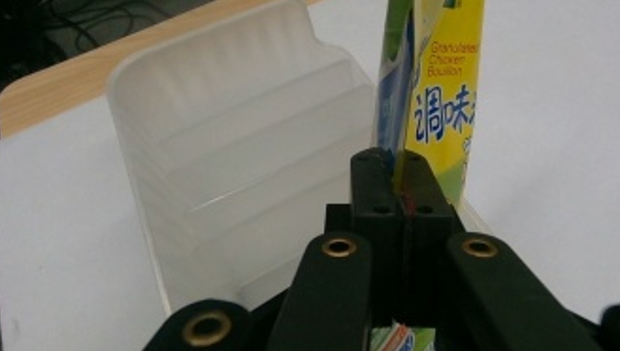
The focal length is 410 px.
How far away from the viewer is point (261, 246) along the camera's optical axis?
244mm

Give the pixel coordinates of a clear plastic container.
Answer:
(247, 178)

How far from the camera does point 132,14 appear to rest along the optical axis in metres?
1.441

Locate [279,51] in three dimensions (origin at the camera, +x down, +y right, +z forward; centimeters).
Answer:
(-8.1, -1.9, 26.6)

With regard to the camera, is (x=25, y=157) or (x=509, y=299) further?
(x=25, y=157)

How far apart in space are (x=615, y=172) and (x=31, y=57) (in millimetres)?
1531

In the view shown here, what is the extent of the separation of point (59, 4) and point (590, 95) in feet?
5.747

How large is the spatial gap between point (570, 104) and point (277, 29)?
219mm

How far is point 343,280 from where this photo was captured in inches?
2.57

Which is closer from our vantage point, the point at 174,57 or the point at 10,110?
the point at 174,57

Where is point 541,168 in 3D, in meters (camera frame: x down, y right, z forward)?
(-0.004, 0.157, 0.263)

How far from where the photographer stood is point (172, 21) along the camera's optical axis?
1.388ft

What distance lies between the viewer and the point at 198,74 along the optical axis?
0.256 m

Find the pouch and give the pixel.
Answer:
(430, 74)

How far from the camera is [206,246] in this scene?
0.228m

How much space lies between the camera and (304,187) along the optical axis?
24.8 centimetres

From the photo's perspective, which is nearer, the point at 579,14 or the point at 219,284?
the point at 219,284

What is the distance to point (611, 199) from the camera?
246mm

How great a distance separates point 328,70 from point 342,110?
27 millimetres
